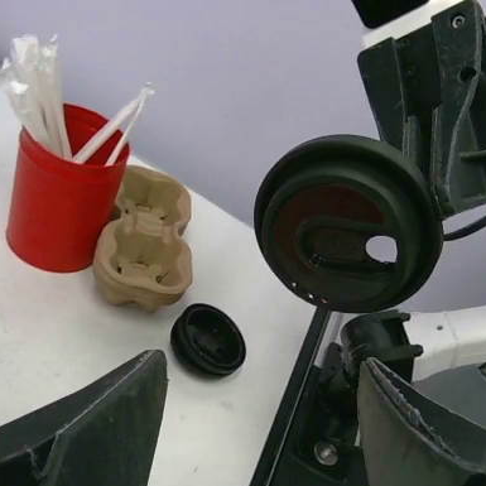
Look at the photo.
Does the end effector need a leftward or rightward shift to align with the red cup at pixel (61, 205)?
Left.

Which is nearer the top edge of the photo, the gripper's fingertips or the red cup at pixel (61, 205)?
The red cup at pixel (61, 205).

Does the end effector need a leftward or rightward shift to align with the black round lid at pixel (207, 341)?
Left.

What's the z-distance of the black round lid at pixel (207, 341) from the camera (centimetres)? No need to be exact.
57 cm.

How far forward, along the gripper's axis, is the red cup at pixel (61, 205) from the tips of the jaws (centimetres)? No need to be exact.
31 cm.

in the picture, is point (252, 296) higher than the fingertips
Yes.

